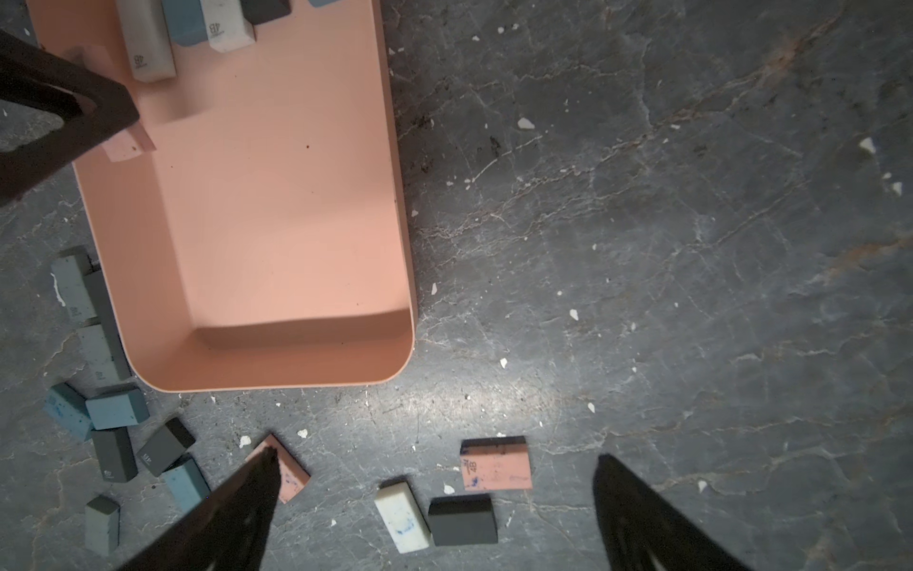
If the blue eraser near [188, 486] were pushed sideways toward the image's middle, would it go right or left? Right.
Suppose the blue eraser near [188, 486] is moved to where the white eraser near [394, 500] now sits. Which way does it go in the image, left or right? Right.
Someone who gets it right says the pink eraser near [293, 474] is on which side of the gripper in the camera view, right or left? Left.
